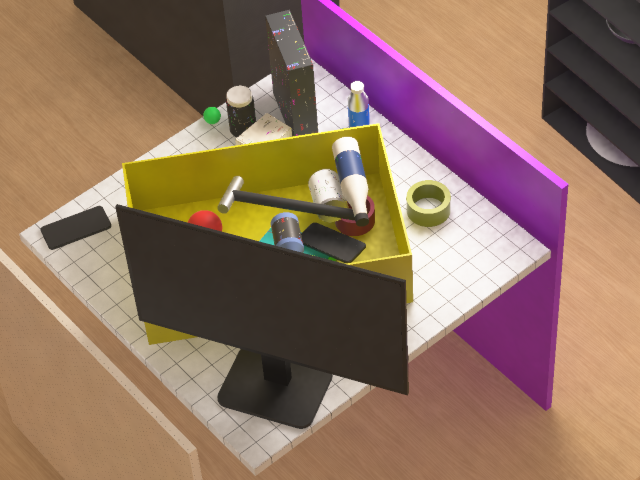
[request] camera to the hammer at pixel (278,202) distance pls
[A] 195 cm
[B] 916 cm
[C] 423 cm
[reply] C
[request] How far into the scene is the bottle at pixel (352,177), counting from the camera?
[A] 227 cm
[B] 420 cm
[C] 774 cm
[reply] B
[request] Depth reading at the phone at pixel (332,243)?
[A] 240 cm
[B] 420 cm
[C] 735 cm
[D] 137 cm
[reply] B
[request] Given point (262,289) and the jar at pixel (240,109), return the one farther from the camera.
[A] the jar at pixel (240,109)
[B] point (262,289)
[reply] A
